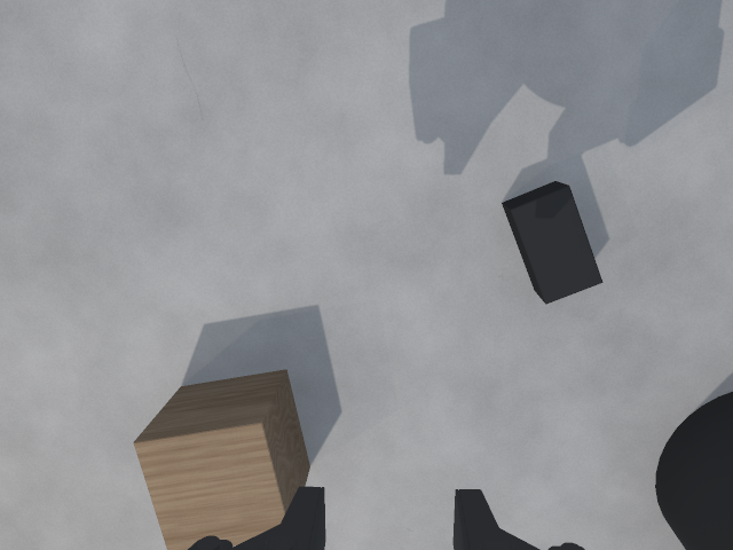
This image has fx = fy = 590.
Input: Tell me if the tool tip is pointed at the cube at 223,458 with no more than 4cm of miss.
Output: Nope
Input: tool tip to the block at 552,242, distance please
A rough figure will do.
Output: About 0.13m
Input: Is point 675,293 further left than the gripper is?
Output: Nope
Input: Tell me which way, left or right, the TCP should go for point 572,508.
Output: Right
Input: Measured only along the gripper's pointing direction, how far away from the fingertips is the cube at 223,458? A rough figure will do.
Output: About 0.07m
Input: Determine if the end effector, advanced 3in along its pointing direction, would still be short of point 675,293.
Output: Yep
